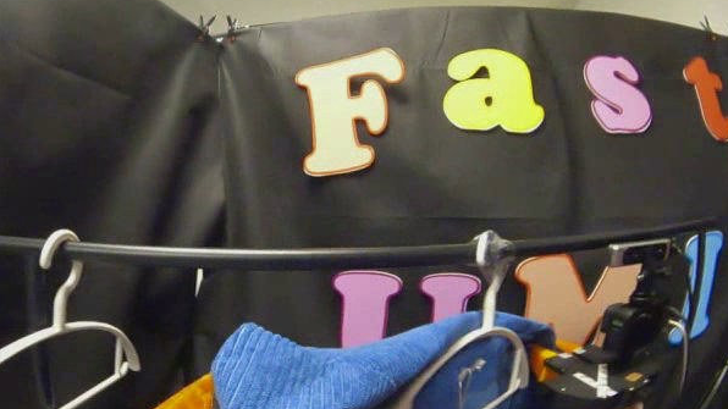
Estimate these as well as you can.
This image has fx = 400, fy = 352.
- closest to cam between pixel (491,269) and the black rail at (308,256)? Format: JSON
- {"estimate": "black rail at (308,256)"}
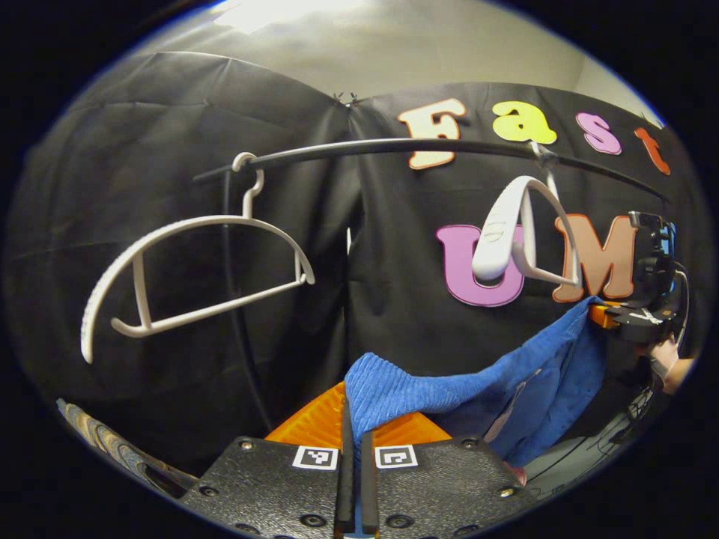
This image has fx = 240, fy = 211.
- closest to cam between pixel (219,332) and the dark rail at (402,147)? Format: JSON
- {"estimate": "dark rail at (402,147)"}
